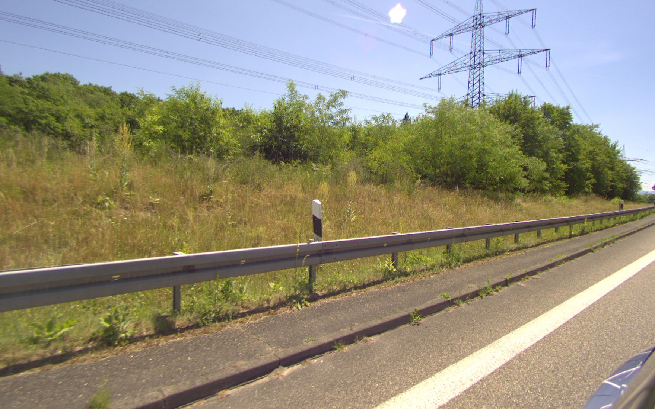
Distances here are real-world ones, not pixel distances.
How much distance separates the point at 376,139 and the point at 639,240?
520 inches

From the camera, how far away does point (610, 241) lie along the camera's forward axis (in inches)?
505

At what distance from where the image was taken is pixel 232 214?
8981 millimetres

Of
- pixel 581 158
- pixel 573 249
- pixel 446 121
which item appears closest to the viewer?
pixel 573 249

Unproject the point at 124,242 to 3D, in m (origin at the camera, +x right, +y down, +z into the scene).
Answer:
(-3.47, 0.62, 6.25)

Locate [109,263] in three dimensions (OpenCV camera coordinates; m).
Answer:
(-3.39, 0.89, 5.68)

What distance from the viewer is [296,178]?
12998 mm

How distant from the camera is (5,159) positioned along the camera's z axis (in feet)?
26.6

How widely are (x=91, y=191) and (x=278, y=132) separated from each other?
1074 centimetres

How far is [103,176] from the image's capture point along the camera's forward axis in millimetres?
8513

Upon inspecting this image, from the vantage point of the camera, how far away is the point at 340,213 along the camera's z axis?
1089 cm

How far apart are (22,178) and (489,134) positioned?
23.5 m

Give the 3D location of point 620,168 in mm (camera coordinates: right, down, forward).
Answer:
(49945, -5864, 64045)

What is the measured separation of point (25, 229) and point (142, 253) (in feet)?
6.04

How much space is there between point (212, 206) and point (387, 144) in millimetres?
12223

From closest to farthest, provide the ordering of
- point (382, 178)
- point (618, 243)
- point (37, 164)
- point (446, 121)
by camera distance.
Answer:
point (37, 164), point (618, 243), point (382, 178), point (446, 121)

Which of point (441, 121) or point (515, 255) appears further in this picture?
point (441, 121)

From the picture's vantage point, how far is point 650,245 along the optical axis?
1203 cm

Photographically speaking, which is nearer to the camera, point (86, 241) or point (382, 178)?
point (86, 241)

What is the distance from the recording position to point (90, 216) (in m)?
6.93

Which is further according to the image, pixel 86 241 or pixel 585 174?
pixel 585 174

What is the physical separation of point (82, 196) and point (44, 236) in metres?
1.35

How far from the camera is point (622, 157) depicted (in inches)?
2537
